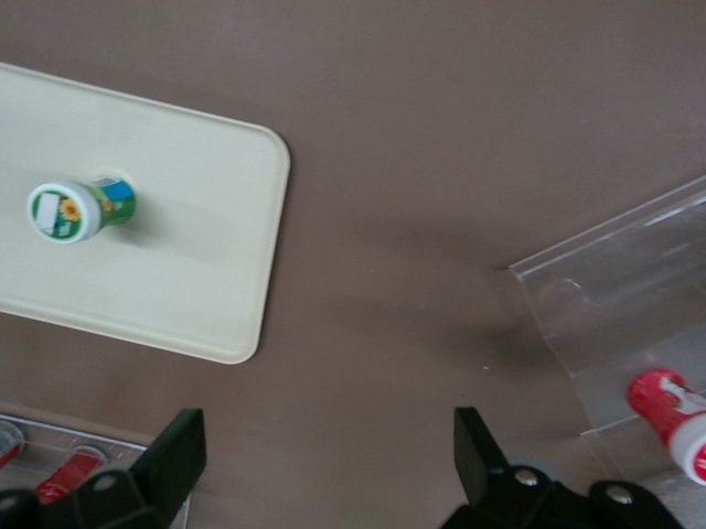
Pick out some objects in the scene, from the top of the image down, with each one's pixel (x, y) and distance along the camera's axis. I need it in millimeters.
- white tray: [189, 274]; 467 mm
- clear plastic container: [623, 298]; 451 mm
- red bottle: [663, 397]; 351 mm
- clear plastic container: [47, 447]; 551 mm

